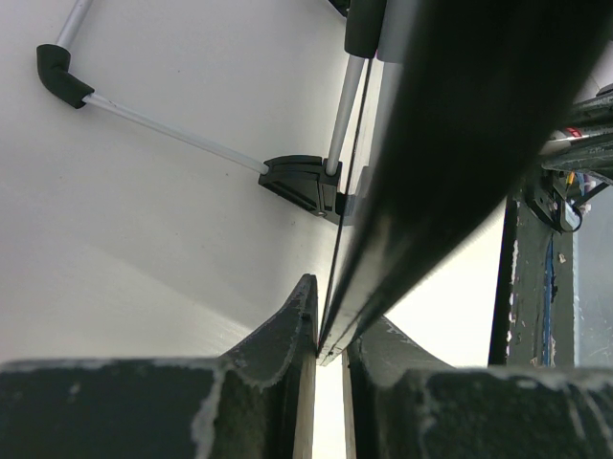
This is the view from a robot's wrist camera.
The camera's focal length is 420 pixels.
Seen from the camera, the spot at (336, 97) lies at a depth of 27.0 cm.
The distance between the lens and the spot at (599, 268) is 47.7 cm.
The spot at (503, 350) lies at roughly 31.7 cm from the camera.
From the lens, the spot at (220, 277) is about 19.4 cm away.
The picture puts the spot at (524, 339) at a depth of 33.6 cm.
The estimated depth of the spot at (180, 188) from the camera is 19.3 cm.
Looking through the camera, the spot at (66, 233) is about 16.2 cm away.
